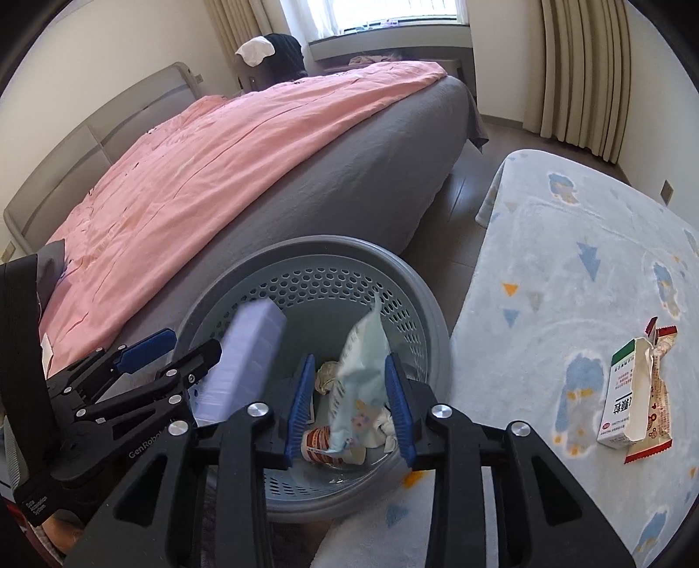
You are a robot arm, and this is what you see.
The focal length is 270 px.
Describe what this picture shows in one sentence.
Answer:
Two black grippers with blue fingertips reach over a grey basket holding wrappers and other items, between a bed with a pink cover and a surface draped in a pale patterned cloth.
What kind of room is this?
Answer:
A bedroom
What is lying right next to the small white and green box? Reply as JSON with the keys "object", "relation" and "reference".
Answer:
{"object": "red and gold wrapper", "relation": "next to", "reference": "small white and green box"}
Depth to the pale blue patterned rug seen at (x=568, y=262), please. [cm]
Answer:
Relative to the camera, the pale blue patterned rug seen at (x=568, y=262) sits at a depth of 20.8 cm.
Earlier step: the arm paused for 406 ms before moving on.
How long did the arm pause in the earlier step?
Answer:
406 ms
